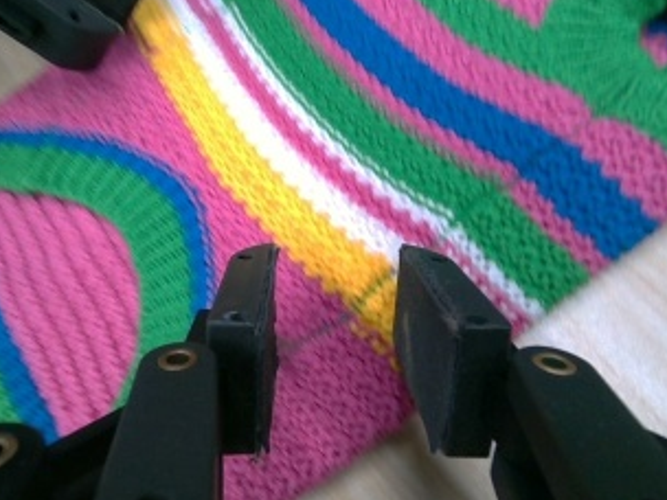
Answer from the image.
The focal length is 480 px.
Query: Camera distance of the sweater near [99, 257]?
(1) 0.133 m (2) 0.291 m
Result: (1) 0.133 m
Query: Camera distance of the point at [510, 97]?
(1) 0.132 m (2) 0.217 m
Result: (1) 0.132 m
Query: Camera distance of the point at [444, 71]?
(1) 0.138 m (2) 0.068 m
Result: (1) 0.138 m
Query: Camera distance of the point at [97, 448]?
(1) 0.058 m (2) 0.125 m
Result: (1) 0.058 m
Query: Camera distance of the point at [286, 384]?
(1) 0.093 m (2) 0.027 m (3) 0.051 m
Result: (1) 0.093 m
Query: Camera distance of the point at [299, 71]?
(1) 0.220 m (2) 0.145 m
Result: (2) 0.145 m
